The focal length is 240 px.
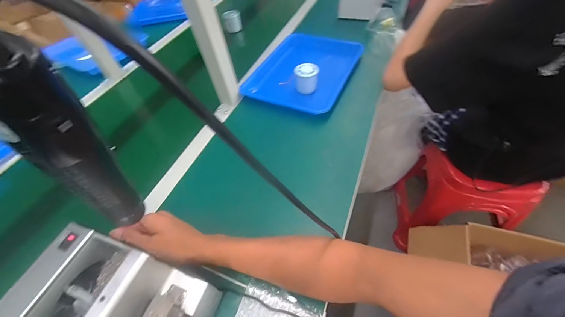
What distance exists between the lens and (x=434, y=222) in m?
0.938

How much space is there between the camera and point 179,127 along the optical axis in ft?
2.586

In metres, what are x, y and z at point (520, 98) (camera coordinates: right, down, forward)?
(0.532, -0.133, 0.539)

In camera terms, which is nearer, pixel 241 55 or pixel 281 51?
pixel 281 51

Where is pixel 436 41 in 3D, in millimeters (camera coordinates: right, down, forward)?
(423, -322, 662)

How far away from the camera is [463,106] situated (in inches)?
26.77

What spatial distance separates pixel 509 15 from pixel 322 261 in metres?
0.581

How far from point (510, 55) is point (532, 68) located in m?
0.049

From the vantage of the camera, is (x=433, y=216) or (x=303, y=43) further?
(x=433, y=216)

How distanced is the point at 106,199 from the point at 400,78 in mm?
586

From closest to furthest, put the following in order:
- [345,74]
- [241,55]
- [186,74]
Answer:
1. [345,74]
2. [186,74]
3. [241,55]

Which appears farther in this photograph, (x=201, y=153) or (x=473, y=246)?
(x=473, y=246)

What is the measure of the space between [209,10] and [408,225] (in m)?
1.048

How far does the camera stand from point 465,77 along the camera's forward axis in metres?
0.621

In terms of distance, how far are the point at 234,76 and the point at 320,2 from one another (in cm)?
68.6

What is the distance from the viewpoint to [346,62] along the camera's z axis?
0.689m

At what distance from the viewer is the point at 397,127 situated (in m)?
0.838

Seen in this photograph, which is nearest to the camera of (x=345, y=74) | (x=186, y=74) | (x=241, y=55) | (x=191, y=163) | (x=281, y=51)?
(x=191, y=163)

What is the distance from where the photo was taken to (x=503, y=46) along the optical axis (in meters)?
0.501

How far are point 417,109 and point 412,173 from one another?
0.345 metres

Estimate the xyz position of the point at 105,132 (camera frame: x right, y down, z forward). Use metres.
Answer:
(-0.562, -0.082, 0.766)

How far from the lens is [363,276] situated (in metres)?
0.298

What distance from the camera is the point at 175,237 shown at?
0.356m
